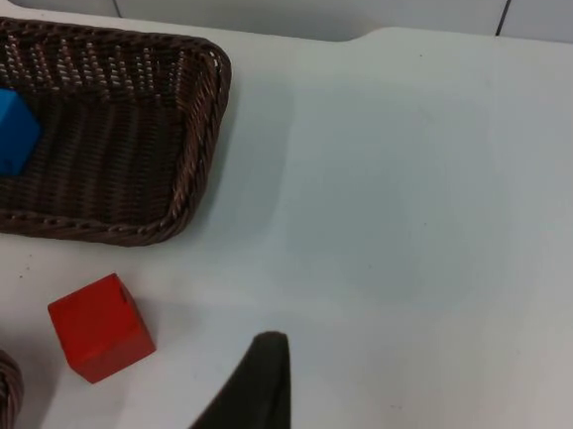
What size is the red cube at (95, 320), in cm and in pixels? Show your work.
Physical span ≈ 6.4 cm
Endpoints: (80, 289), (119, 369)
Apparent span = √((119 - 80)² + (369 - 289)²) = 89 px
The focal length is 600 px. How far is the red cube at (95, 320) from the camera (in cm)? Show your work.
Depth = focal length · physical span / apparent span = 600 · 6.4 / 89 = 43.1 cm
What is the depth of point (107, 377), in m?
0.44
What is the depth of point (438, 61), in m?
0.59
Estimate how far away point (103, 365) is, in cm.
41.5
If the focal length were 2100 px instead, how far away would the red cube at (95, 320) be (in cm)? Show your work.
Depth = focal length · physical span / apparent span = 2100 · 6.4 / 89 = 151.0 cm
